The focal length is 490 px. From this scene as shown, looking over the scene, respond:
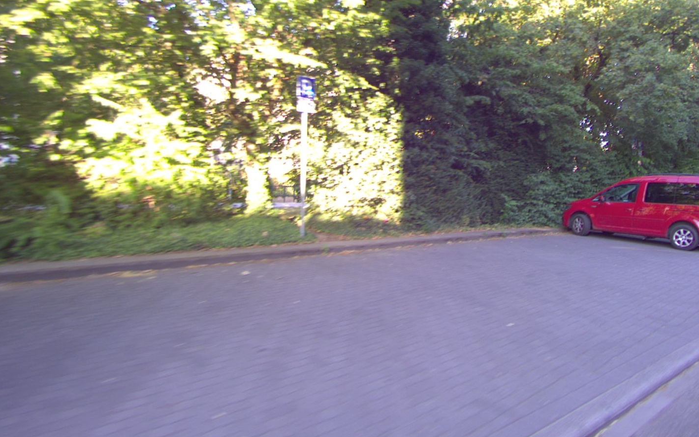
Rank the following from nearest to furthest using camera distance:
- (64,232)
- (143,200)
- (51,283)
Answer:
(51,283) < (64,232) < (143,200)

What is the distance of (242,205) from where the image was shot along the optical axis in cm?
1222

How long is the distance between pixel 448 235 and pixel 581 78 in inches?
398

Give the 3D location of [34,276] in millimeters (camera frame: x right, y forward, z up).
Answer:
(-3975, 6264, -702)

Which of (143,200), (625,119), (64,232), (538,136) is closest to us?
(64,232)

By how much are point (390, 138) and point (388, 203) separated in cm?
151

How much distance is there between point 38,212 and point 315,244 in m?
4.69

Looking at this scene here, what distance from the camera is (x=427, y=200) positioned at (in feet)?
40.3

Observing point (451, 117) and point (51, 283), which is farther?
point (451, 117)

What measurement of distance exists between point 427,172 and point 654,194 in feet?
19.5

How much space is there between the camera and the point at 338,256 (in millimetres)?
8784

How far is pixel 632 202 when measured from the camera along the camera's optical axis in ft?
42.5

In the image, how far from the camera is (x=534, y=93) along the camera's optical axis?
15.0m

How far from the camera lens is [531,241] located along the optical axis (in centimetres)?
1194

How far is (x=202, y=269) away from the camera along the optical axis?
7241 mm

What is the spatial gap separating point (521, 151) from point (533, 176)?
82 centimetres

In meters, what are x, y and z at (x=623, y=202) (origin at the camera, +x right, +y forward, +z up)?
(7.47, 13.19, 0.41)

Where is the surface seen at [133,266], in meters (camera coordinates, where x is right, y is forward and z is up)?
(-3.06, 7.01, -0.65)

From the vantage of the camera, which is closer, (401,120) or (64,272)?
(64,272)

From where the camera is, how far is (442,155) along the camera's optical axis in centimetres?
1341

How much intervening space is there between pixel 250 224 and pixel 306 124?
15.5 feet

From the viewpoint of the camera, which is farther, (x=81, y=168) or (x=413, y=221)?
(x=413, y=221)

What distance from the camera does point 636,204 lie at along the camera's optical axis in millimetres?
12874
